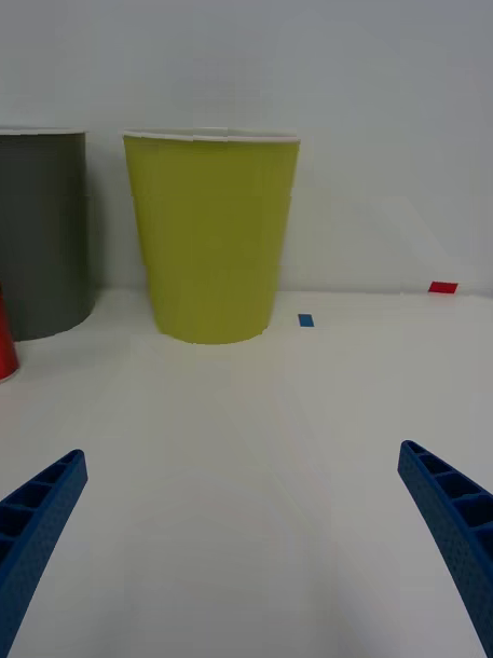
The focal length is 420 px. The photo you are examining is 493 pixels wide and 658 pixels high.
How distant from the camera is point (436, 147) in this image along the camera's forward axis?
59.1 centimetres

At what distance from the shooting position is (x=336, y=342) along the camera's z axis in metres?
0.537

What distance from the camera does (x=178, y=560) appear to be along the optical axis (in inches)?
10.47

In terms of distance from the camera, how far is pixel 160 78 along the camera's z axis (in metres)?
0.535

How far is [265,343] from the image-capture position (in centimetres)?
52.7

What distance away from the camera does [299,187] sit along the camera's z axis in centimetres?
61.0

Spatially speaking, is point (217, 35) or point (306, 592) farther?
point (217, 35)

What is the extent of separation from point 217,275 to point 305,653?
35.0cm

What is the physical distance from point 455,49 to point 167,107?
37.2 cm

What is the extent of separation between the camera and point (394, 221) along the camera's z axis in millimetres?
642

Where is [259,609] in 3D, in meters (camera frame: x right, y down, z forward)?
(0.008, 0.163, 0.241)

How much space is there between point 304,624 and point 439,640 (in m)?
0.074

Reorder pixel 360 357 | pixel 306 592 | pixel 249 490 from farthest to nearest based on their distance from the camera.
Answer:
pixel 360 357 → pixel 249 490 → pixel 306 592

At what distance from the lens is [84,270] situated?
0.543 meters

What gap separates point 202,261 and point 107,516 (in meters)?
0.272

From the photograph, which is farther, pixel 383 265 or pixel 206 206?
pixel 383 265

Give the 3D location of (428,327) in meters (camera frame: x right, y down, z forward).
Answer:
(0.252, -0.002, 0.585)

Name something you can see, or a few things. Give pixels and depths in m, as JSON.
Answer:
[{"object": "gray bin", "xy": [35, 237], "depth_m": 0.457}, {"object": "light green bin", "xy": [214, 237], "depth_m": 0.450}]
